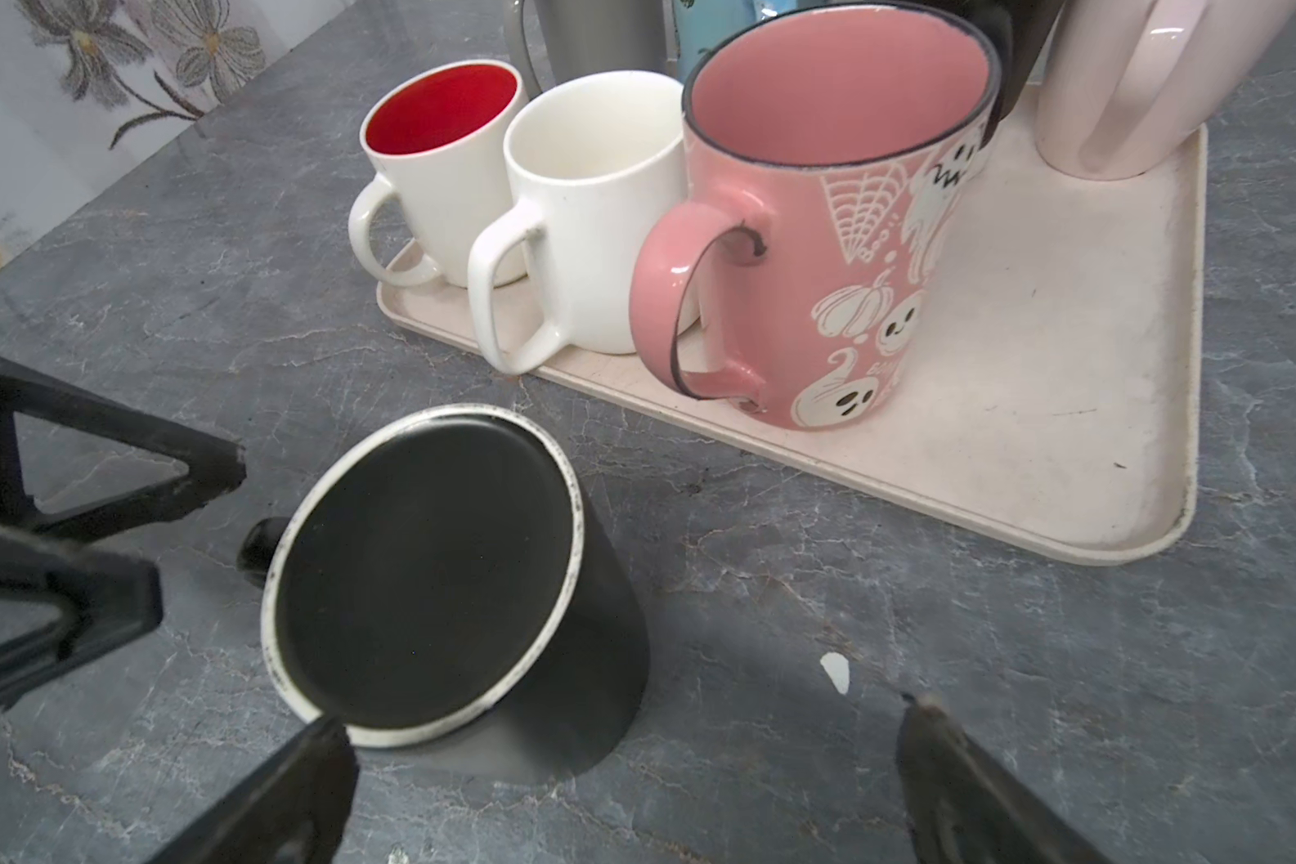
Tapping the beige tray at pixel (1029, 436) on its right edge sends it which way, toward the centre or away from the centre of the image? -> toward the centre
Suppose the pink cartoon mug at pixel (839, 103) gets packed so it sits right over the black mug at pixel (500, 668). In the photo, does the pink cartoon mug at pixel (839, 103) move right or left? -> left
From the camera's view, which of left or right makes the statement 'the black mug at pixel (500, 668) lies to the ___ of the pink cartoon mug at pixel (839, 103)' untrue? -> right
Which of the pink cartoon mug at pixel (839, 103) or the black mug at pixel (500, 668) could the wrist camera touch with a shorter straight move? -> the black mug
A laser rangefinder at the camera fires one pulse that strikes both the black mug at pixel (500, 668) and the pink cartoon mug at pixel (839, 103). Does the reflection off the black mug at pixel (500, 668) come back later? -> no
